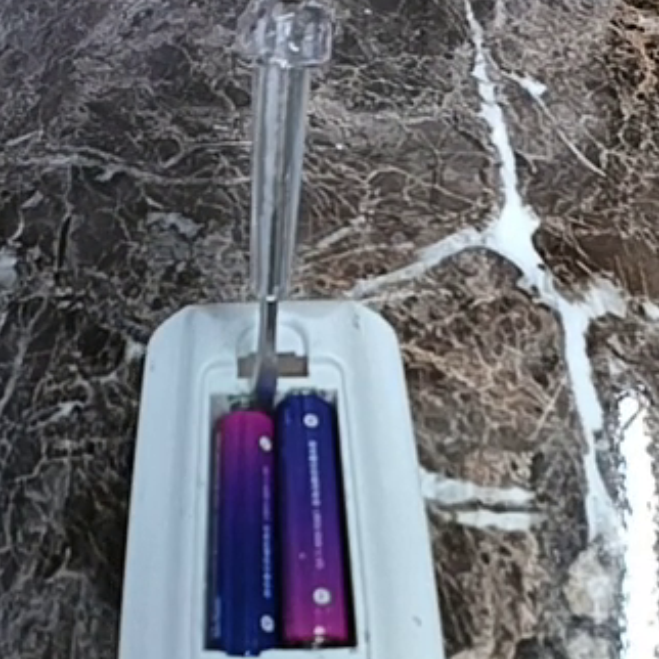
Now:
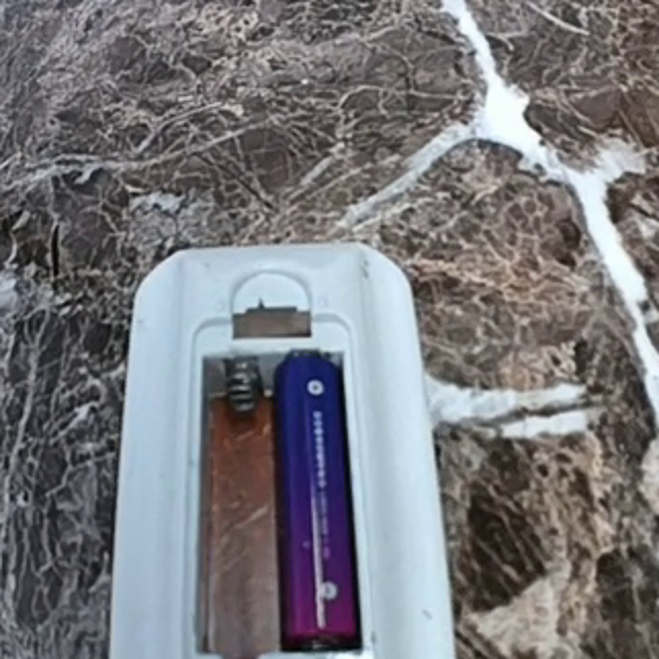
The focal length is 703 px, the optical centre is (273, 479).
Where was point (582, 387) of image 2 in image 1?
[531, 494]
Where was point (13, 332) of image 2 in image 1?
[5, 311]
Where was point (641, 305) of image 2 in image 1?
[596, 434]
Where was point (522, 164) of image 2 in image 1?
[521, 283]
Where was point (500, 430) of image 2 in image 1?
[455, 516]
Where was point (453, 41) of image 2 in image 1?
[483, 148]
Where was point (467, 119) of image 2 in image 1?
[481, 227]
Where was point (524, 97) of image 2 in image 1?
[536, 220]
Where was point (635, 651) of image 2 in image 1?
out of view
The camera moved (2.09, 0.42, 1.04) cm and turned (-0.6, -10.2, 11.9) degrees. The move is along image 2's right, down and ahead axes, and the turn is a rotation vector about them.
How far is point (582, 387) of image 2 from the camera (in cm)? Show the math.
Same point in image 1: (531, 494)
Lens distortion: too large to triangulate
Depth ≈ 11.4 cm
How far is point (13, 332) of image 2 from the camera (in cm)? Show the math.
Same point in image 1: (5, 311)
Lens distortion: too large to triangulate
Depth ≈ 17.1 cm
